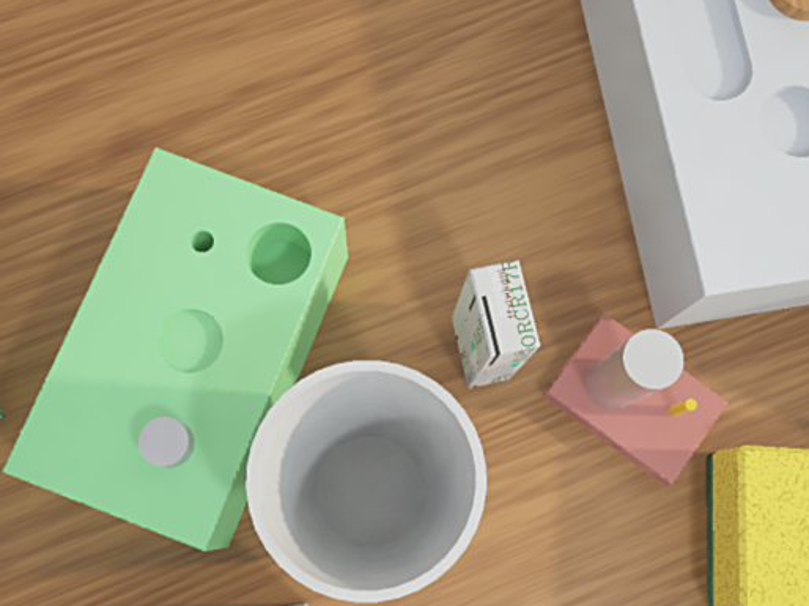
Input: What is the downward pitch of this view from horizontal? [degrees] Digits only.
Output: 75
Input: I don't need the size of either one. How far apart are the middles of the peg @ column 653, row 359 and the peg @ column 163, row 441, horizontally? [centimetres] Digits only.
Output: 17.1
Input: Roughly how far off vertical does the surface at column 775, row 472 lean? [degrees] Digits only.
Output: 90
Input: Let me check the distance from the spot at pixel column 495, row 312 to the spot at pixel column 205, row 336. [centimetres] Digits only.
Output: 10.7
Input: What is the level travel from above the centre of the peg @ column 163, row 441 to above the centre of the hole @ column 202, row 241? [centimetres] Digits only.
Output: 7.6
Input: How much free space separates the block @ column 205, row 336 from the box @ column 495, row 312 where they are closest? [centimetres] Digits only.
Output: 5.1
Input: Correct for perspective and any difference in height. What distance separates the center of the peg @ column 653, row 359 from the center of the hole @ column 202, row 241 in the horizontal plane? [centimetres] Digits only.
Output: 16.8
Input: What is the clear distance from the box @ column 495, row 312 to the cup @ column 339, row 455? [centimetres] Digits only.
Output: 2.7
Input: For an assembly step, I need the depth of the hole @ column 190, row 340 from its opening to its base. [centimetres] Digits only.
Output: 0.3
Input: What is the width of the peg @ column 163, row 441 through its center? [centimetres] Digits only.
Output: 1.7
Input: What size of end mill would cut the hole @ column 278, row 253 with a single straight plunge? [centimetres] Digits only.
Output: 2.4
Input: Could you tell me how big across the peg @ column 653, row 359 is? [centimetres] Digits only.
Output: 2.1
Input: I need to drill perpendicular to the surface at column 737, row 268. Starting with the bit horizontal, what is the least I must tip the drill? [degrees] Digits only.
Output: 90
